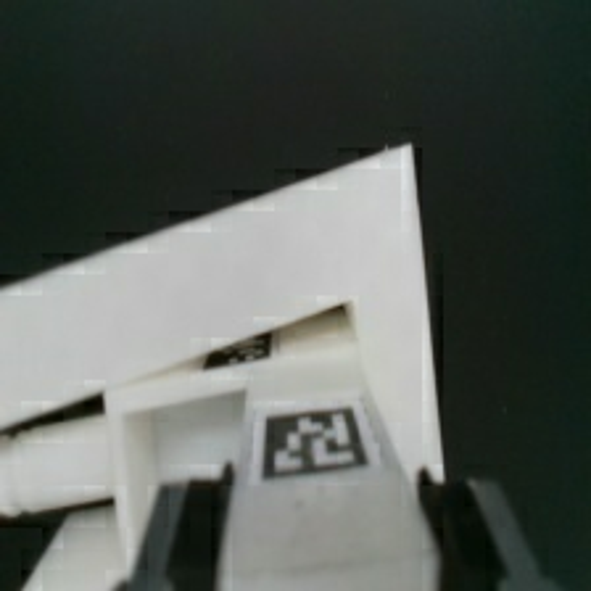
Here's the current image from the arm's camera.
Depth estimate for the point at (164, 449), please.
14.4 centimetres
